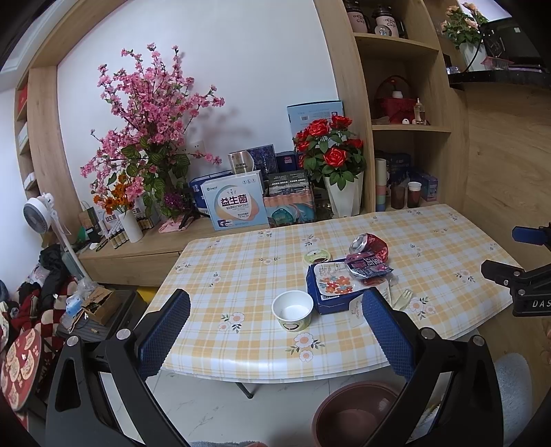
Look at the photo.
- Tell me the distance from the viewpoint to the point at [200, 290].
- 0.588m
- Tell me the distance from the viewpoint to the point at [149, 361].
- 0.062m
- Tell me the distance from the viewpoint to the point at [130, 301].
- 0.898m
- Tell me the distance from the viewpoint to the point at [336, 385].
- 0.643m
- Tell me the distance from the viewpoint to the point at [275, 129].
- 1.026m
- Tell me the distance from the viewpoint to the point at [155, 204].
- 1.201m
